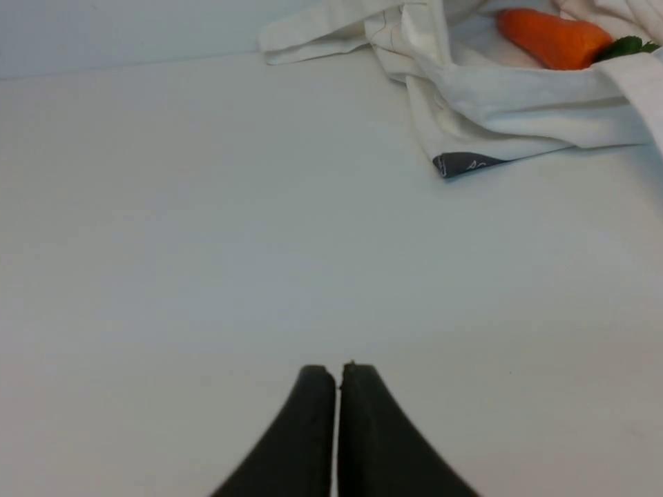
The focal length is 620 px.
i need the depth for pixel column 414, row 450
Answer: Around 8.4 centimeters
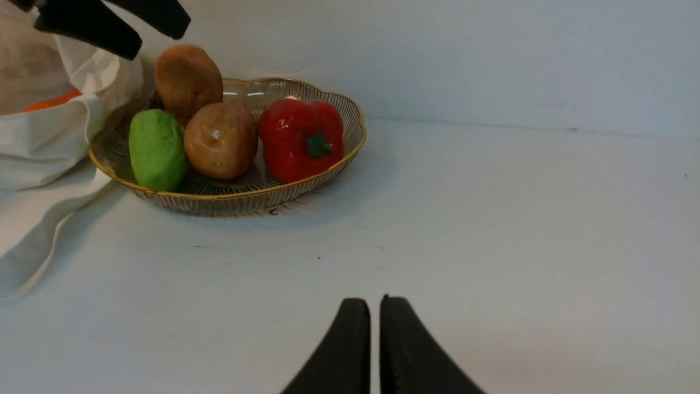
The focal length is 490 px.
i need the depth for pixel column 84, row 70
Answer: Around 50.3 centimeters
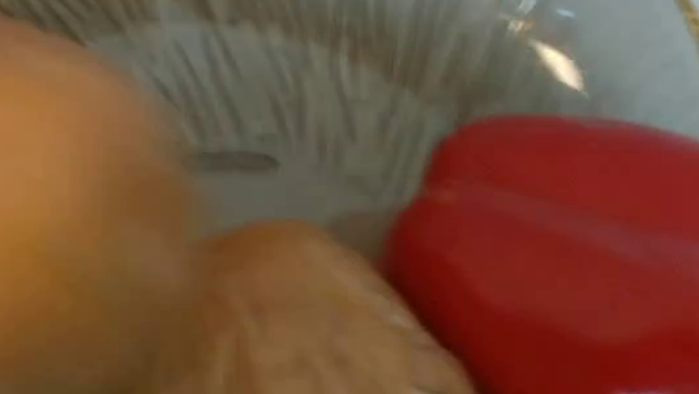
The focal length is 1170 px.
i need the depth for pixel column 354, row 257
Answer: Around 22.0 centimeters
